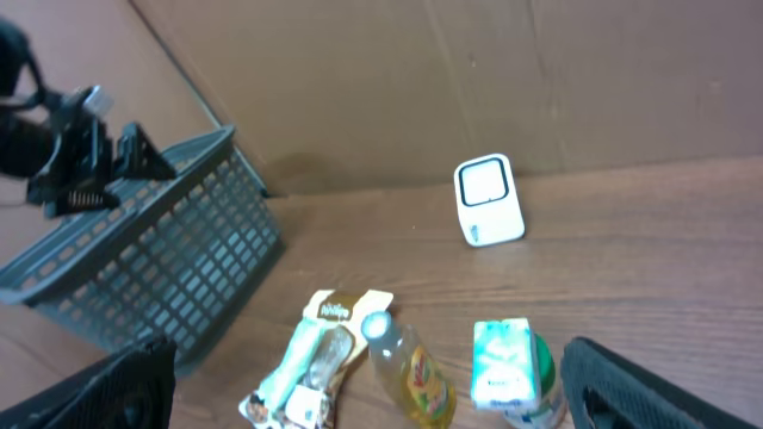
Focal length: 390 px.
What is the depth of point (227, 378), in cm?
61.9
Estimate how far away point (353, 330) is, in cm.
53.2
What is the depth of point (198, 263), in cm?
66.3
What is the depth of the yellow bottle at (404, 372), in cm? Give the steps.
Actual span ≈ 5.3 cm
Edges: (384, 387), (429, 356)
Apparent span = √((429 − 384)² + (387 − 356)²) = 55 px
Distance from the camera = focal length × actual span ÷ apparent span = 390 × 5.3 ÷ 55 = 37.6 cm
